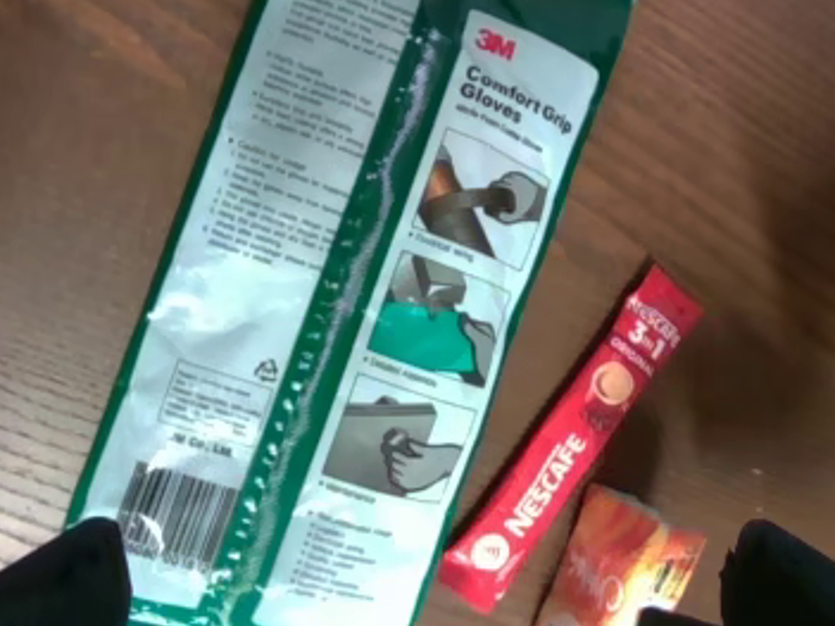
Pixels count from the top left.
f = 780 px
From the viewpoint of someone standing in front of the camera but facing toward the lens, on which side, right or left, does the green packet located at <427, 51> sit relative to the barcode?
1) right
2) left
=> 2
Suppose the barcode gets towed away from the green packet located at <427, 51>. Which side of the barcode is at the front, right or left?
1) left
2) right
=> 1
